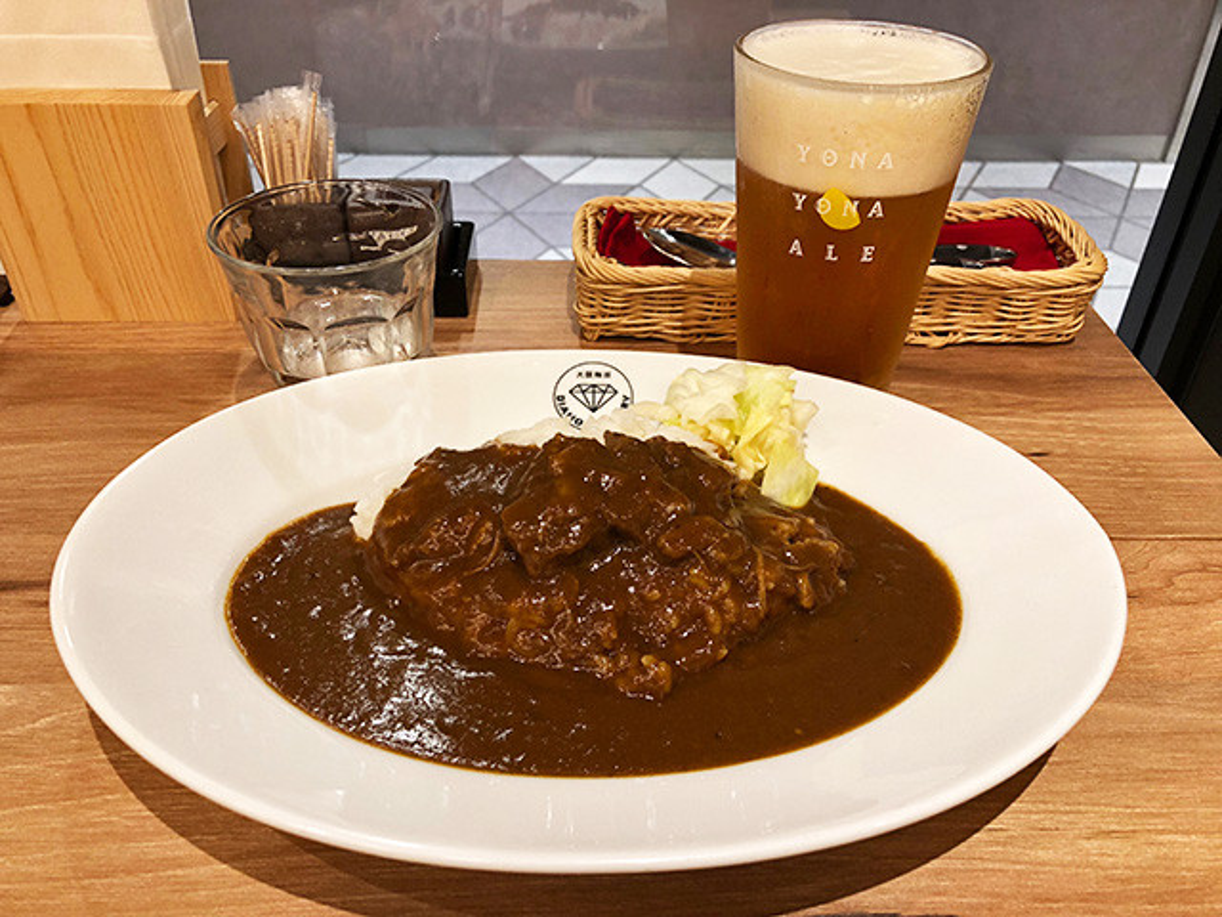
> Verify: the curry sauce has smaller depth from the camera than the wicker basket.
Yes.
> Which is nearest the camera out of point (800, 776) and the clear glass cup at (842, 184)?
Going with point (800, 776).
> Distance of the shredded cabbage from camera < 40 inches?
Yes.
